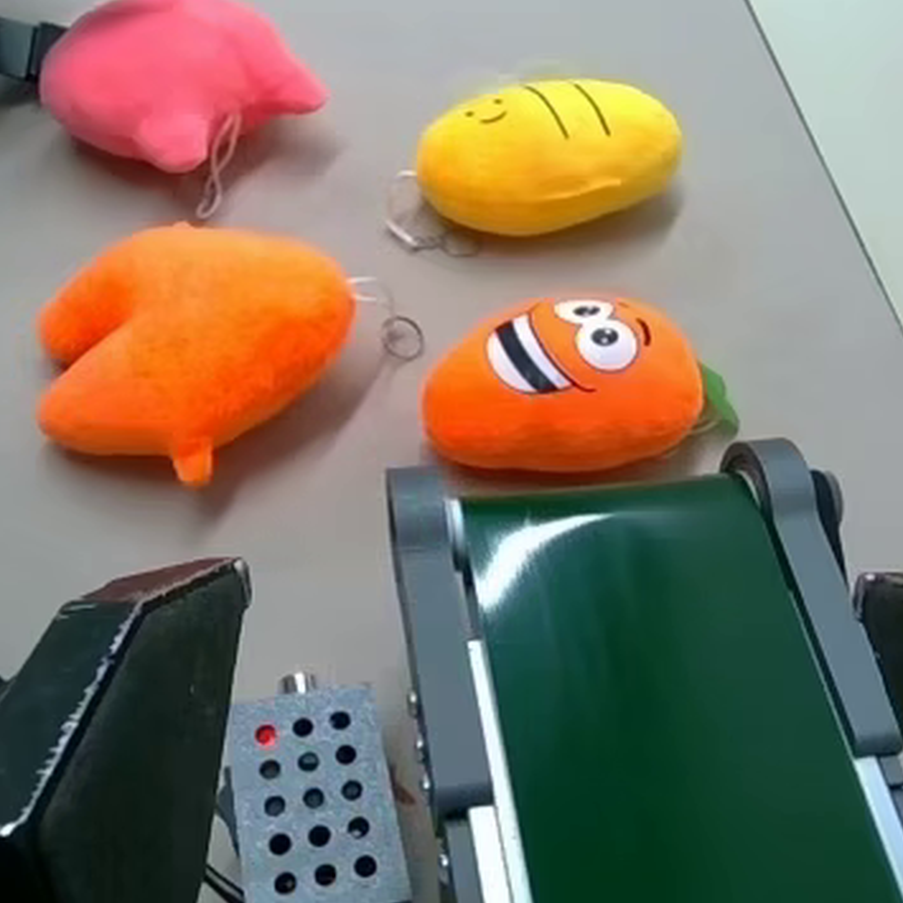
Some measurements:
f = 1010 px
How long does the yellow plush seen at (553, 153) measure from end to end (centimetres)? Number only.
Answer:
10.5
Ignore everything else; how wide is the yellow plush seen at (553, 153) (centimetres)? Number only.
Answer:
5.7
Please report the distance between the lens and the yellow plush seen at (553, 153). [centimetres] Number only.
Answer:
37.7
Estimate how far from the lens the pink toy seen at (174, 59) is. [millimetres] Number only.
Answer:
383
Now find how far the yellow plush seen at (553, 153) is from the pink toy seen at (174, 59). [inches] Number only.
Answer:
5.9
